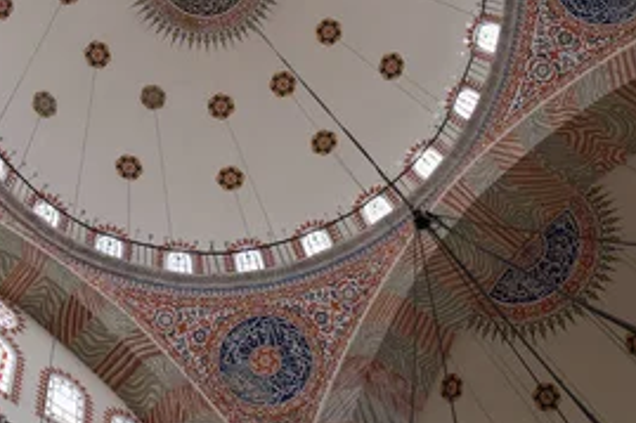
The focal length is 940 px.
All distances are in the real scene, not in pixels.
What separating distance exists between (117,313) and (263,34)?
13.1 ft

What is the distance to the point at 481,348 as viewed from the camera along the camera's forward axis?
36.3 ft

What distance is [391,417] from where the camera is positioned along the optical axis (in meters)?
10.9

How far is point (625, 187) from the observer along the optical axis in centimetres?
1034

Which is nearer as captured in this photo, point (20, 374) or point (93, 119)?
point (20, 374)

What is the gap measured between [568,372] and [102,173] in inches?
231

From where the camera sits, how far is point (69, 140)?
37.2 feet

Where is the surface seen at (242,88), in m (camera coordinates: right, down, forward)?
(-0.98, -1.58, 12.00)

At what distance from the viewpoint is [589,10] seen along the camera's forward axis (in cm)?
982

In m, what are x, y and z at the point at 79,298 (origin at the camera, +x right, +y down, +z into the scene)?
(-2.62, 0.95, 10.33)

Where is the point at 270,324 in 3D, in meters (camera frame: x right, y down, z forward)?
(-0.55, 1.28, 10.95)

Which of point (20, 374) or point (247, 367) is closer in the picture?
point (20, 374)

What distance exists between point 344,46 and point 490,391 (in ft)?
14.7

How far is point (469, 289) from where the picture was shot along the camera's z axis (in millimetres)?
10859

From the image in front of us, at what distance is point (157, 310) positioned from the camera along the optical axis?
1070cm

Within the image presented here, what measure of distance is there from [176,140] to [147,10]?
171cm

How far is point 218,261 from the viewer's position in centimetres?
1131

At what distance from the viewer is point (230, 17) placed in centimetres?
1194

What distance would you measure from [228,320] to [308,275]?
105 centimetres

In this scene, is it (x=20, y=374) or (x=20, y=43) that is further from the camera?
(x=20, y=43)

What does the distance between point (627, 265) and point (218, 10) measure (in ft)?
18.9
